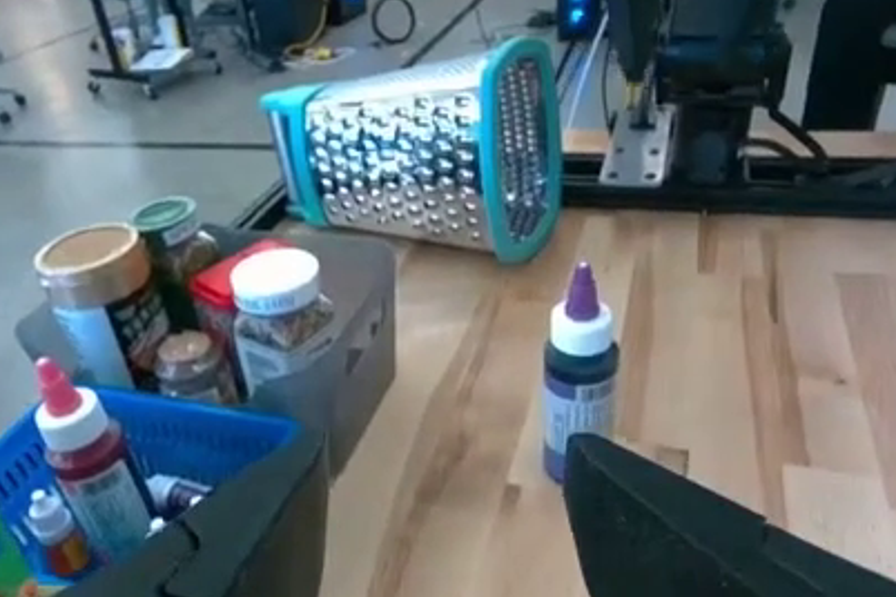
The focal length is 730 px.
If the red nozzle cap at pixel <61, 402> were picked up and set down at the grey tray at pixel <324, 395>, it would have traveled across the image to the right.
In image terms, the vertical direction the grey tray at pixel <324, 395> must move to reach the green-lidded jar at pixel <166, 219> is up.
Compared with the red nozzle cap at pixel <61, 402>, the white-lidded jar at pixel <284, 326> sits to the right in the photo.
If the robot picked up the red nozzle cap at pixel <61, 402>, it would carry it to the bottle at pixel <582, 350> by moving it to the right in the frame.
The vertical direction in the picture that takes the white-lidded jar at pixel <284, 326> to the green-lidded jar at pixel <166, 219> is up.
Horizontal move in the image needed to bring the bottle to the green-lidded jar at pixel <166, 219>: left.
